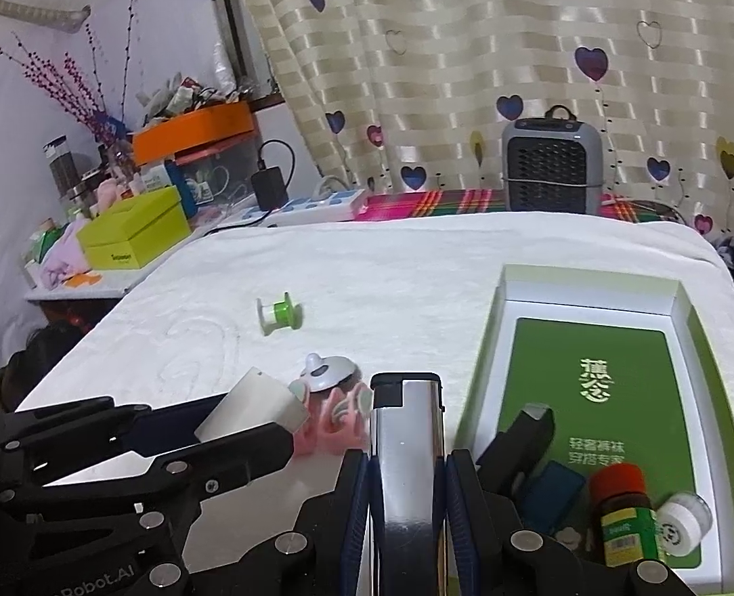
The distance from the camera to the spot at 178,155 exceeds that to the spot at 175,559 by 76 centimetres.
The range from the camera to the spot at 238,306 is 43 centimetres.
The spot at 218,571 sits 7 centimetres from the camera.
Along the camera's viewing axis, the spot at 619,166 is 64 centimetres out.
